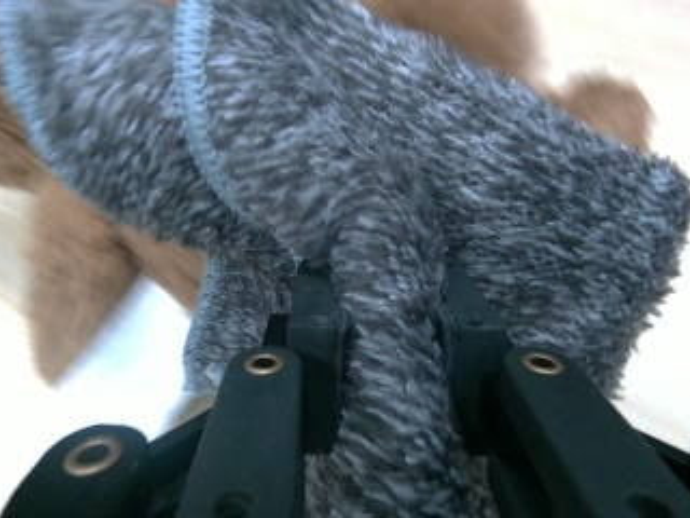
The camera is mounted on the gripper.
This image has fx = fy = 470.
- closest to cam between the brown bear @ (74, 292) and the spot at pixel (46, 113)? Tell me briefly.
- Going with the spot at pixel (46, 113).
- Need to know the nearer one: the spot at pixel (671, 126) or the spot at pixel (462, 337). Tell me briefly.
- The spot at pixel (462, 337), by the look of it.
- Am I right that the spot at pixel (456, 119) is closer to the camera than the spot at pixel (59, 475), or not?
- Nope.
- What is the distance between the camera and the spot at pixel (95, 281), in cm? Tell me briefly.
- Looks like 15.1 centimeters.
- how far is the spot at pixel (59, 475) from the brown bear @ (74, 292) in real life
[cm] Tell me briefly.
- Around 11.4 centimeters.
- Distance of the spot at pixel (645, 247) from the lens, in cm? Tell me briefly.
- Roughly 9.1 centimeters.
